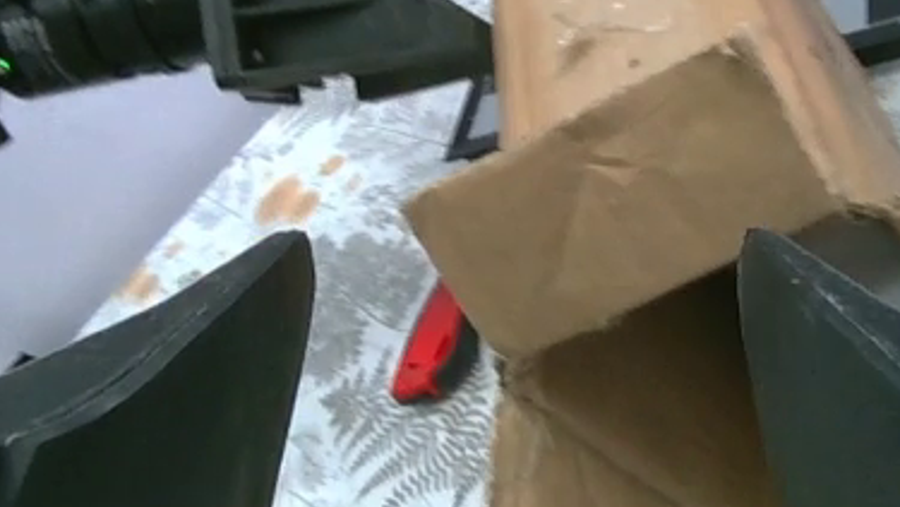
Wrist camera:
Which way should I jog the tool to line it up with the box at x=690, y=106, left or right? Answer: Right.
How far laterally do the gripper fingers have to travel to be aligned with the red-handled cutter? Answer: Left: 4.7 centimeters.
How far ahead of the fingertips, in the direction they point, is the box? Answer: 5.6 centimeters.
